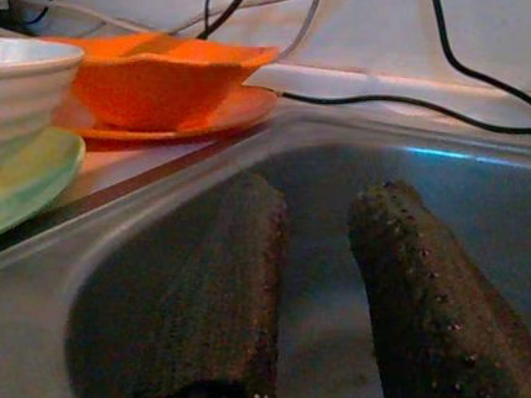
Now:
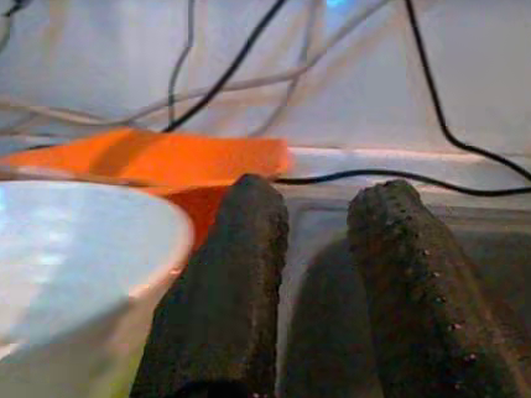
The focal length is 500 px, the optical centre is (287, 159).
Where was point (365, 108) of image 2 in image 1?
[387, 31]
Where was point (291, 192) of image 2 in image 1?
[303, 108]
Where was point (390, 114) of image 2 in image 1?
[411, 39]
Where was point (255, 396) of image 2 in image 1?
on the gripper
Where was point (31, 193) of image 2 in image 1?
[0, 48]
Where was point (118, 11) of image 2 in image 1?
out of view
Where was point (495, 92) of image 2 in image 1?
[524, 20]
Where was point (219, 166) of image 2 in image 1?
hidden
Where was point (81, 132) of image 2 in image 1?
hidden
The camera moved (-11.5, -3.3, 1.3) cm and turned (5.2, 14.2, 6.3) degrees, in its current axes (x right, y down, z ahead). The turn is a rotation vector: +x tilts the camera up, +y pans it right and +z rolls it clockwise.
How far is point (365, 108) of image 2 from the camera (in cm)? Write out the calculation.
In image 1: (387, 31)
Lens distortion: small
Corrected for the turn = (387, 31) rotated by (-5.2, -14.2, -6.3) degrees = (250, 77)
Shift in x = 250 - 365 = -115 px
Pixels from centre = 250 - 287 = -37 px
Depth = (focal length * move right - pixels from centre * move ahead) / shift = (500 * (-11.5) - (-37) * 1.3) / (-115) = (-5750 - (-48.1)) / (-115) = -5701.9 / (-115) = 49.6 cm
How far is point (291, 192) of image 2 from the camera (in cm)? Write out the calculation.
In image 1: (303, 108)
Lens distortion: small
Corrected for the turn = (303, 108) rotated by (-5.2, -14.2, -6.3) degrees = (174, 158)
Shift in x = 174 - 291 = -117 px
Pixels from centre = 174 - 287 = -113 px
Depth = (focal length * move right - pixels from centre * move ahead) / shift = (500 * (-11.5) - (-113) * 1.3) / (-117) = (-5750 - (-146.9)) / (-117) = -5603.1 / (-117) = 47.9 cm
